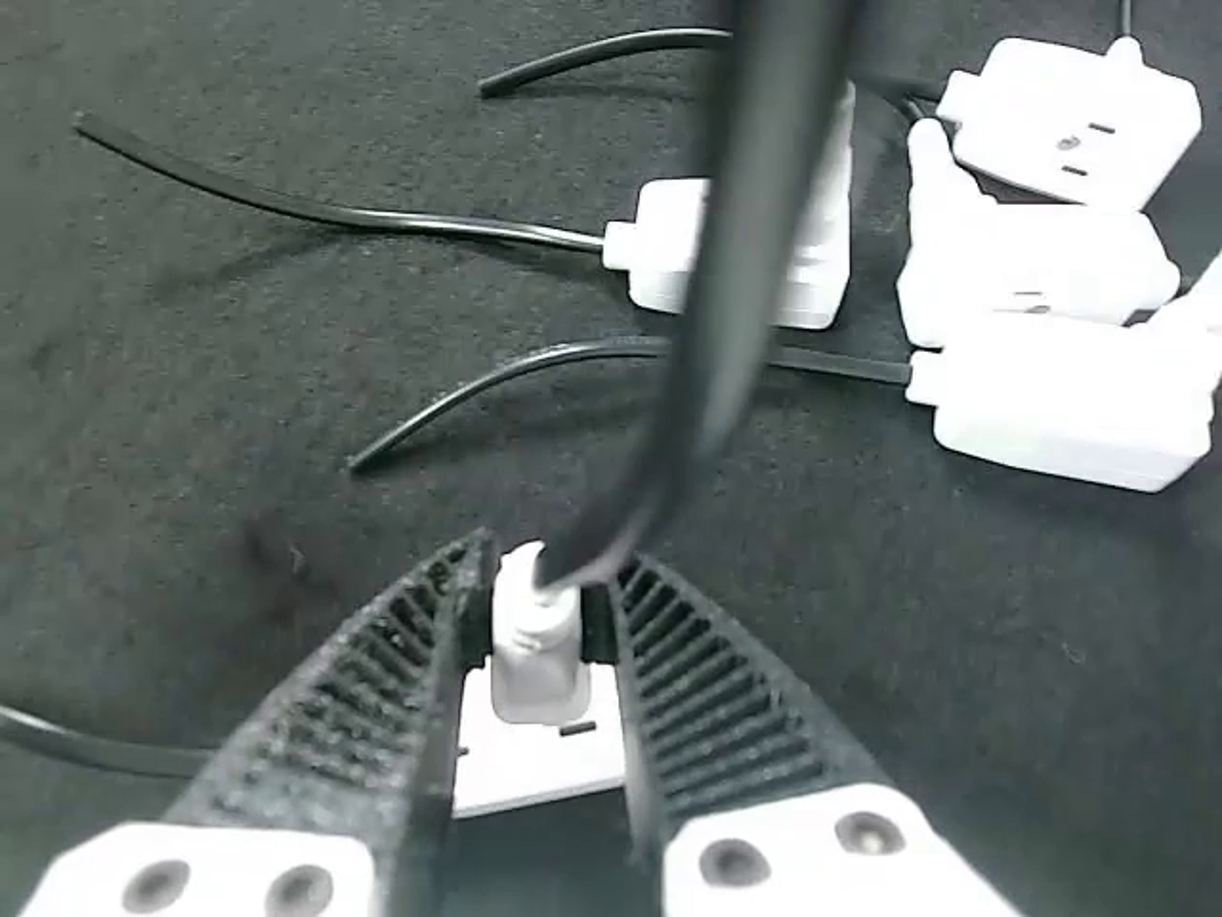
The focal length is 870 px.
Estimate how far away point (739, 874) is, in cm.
7.6
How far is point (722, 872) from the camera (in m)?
0.076
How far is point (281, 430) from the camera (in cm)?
19.4
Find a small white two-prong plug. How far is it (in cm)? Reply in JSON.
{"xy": [537, 669], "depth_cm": 11.9}
